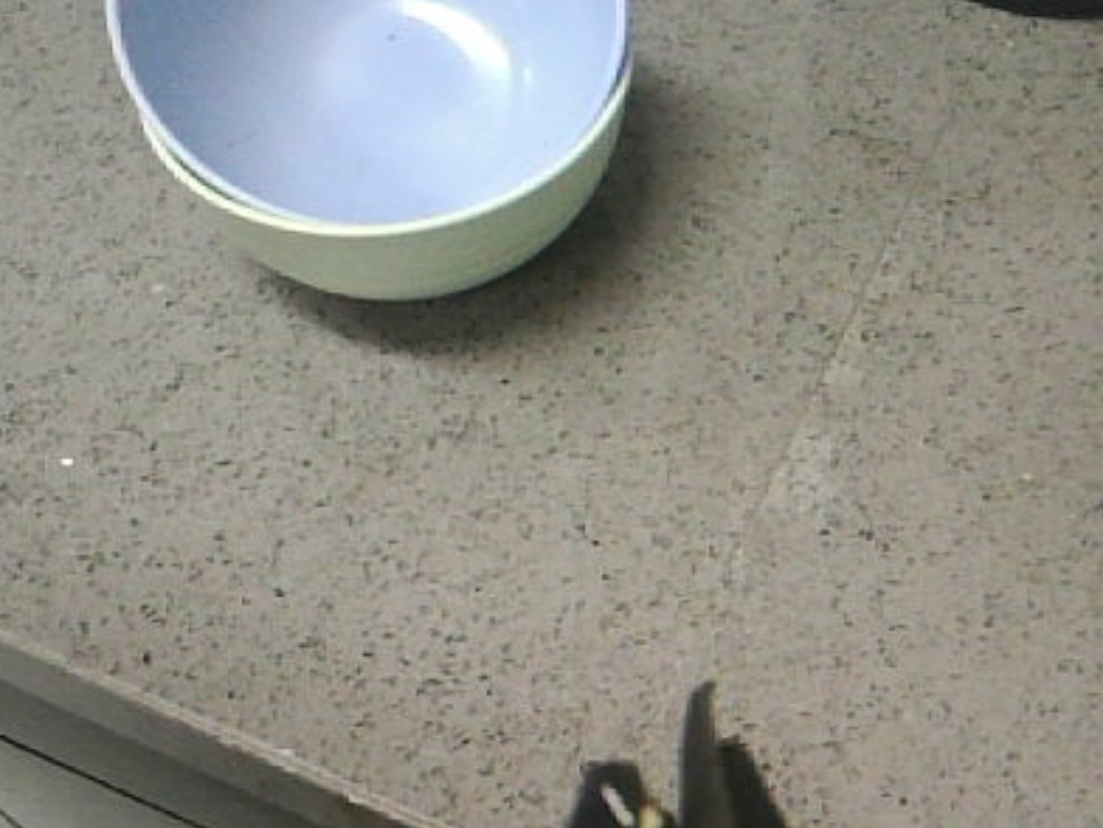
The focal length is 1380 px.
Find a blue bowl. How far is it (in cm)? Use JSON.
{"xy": [370, 32], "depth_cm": 40.9}
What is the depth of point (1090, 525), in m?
0.355
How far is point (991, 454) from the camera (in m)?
0.368
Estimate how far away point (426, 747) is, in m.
0.326
